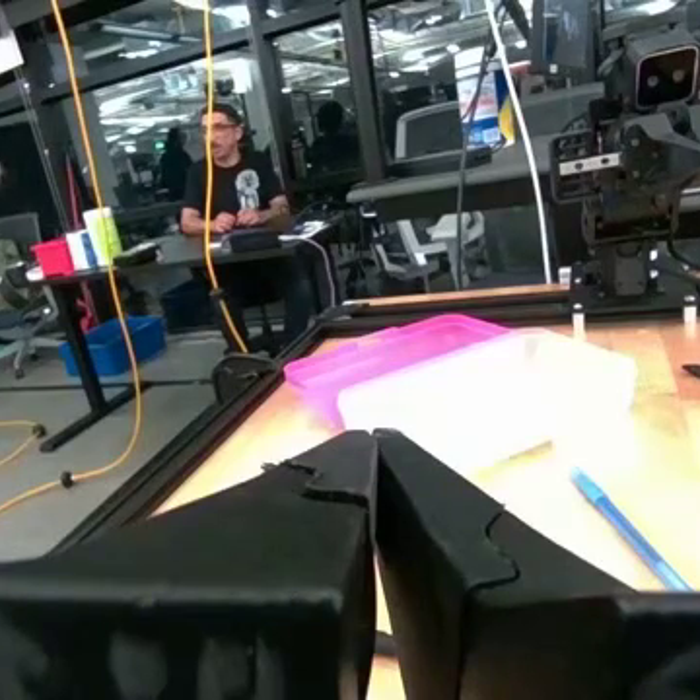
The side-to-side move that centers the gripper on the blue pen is 178 mm right.
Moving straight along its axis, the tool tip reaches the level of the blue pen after 260 mm.
